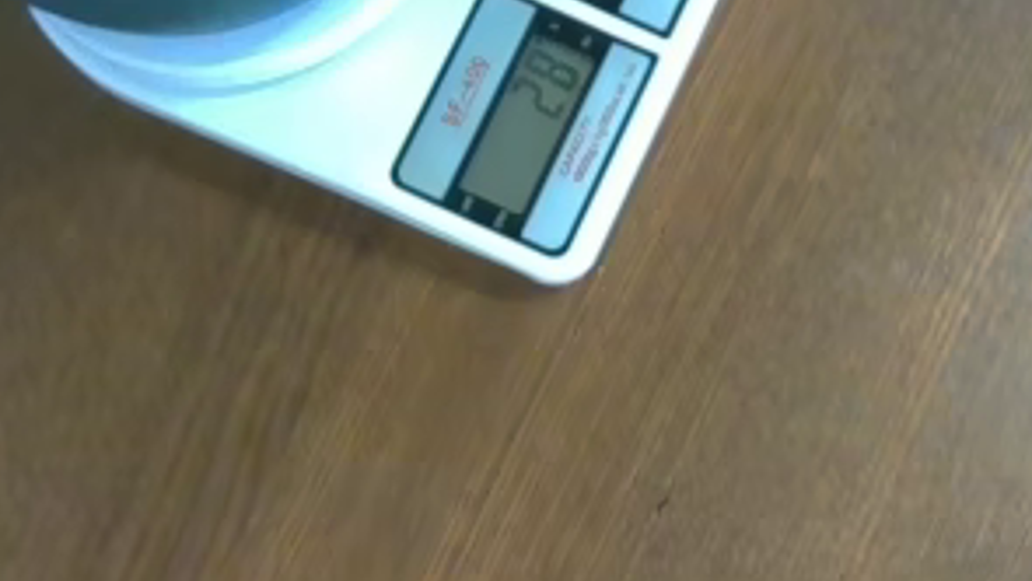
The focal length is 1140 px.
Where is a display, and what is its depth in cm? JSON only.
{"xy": [526, 127], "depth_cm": 33.0}
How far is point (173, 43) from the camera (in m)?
0.314
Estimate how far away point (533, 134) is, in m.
0.330
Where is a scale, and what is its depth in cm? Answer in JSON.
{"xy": [456, 89], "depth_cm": 33.0}
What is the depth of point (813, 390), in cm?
33.0
